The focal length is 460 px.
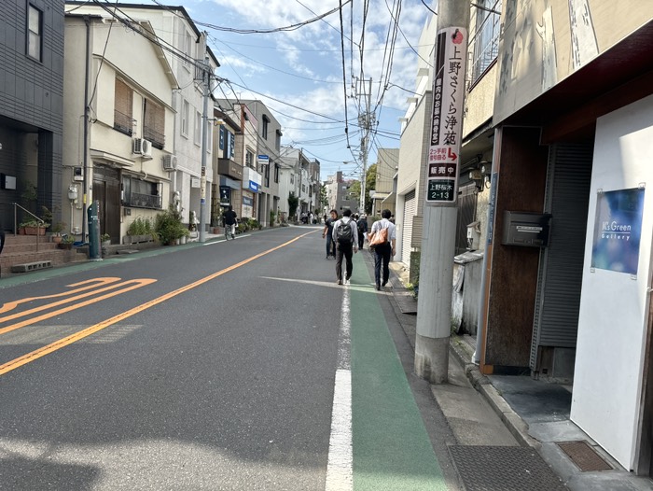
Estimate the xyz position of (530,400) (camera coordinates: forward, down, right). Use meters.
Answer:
(4.31, 1.46, 1.92)

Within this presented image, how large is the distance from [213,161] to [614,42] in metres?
28.2

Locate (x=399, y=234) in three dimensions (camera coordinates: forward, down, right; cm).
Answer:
(1738, -41, 278)

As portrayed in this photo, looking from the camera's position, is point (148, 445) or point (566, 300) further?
point (566, 300)

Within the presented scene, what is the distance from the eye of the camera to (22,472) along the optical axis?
280 centimetres

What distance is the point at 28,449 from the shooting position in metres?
3.07

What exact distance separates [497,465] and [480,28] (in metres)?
6.83

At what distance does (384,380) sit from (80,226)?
501 inches

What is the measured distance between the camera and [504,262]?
4.92m

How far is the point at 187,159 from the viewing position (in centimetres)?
2345

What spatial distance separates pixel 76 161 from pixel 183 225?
7325 millimetres

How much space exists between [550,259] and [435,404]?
6.44 ft

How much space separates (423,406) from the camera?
420 cm

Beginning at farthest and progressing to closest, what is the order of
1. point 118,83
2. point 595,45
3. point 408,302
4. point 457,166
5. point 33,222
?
point 118,83, point 33,222, point 408,302, point 457,166, point 595,45

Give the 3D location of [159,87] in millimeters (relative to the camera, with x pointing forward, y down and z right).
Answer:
(18969, -6542, -6890)

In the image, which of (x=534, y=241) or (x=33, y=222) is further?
(x=33, y=222)

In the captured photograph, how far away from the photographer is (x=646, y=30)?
255cm

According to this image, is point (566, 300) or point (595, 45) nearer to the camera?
point (595, 45)

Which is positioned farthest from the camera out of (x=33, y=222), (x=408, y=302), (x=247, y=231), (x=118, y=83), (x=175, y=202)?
(x=247, y=231)

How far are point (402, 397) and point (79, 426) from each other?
108 inches

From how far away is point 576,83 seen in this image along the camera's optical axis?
139 inches

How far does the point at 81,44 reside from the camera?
14.0 m

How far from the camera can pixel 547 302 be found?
4844mm
